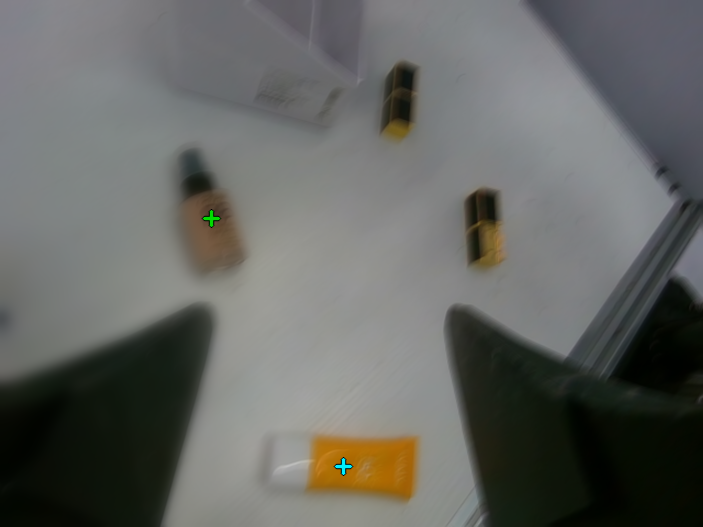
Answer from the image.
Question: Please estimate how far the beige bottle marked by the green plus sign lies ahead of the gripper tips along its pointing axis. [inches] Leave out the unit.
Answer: 5.4

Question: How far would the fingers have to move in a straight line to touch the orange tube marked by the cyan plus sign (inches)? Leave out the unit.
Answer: 7.9

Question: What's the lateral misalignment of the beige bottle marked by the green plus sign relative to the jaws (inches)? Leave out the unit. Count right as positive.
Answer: -3.5

